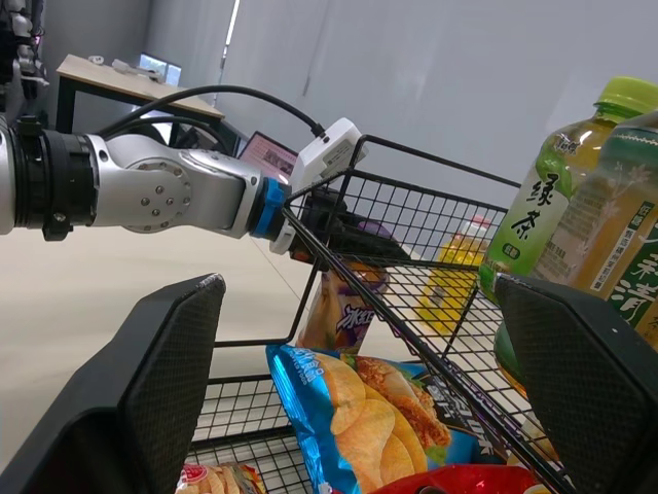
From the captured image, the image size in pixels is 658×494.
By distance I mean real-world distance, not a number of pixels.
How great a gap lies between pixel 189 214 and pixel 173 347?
0.246m

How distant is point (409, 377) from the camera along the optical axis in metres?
0.279

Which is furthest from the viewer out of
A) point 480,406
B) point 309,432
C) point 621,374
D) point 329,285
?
point 329,285

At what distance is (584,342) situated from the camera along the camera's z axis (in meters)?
0.070

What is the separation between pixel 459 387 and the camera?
125 mm

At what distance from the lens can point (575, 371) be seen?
72 mm

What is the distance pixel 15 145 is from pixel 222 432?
231 mm

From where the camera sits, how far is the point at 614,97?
0.246 metres

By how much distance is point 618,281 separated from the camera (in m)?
0.156

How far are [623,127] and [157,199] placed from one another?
0.262 m

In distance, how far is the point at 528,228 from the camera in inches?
10.13

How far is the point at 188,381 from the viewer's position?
0.249ft

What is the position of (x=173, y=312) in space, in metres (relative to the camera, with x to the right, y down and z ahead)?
(-0.029, 0.012, 0.073)

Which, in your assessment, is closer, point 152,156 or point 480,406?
point 480,406

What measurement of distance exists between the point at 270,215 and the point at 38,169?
15.5 cm

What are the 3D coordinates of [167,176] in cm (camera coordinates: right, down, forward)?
(-11.2, -4.9, 26.9)

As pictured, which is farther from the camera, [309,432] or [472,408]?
[309,432]

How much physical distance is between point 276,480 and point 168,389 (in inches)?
9.98

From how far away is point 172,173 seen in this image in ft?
0.889

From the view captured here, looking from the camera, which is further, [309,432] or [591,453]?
[309,432]

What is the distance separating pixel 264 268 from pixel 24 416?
1.134ft

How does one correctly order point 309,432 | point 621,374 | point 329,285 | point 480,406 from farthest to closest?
point 329,285
point 309,432
point 480,406
point 621,374

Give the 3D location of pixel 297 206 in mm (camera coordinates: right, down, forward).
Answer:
(-27, -32, 308)
